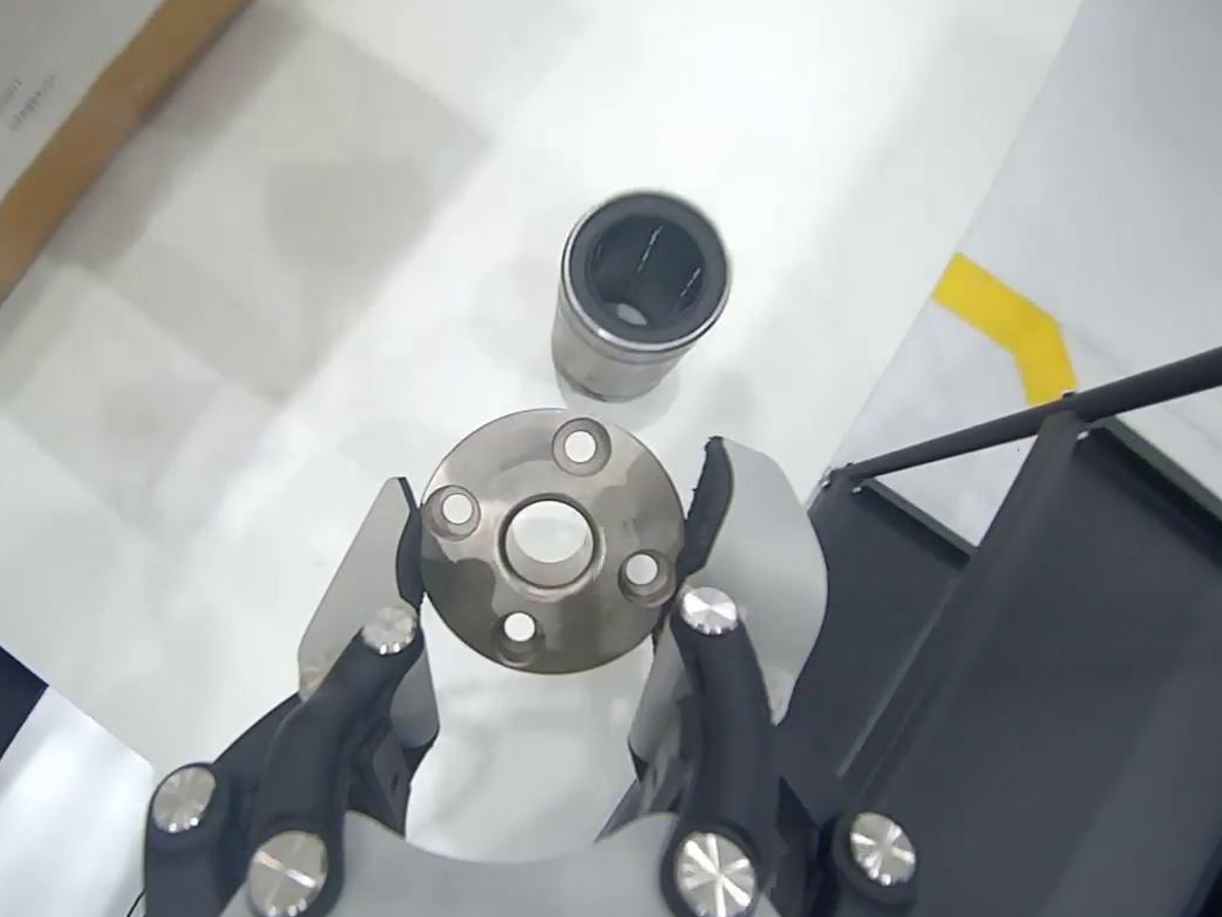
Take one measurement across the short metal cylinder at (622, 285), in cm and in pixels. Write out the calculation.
Physical size ≈ 4.9 cm
Edge pixels: (571, 236), (688, 347)
Size in pixels = √((688 - 571)² + (347 - 236)²) = 161 px
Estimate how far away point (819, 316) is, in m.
0.235
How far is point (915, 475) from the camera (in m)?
0.886
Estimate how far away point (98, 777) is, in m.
0.470
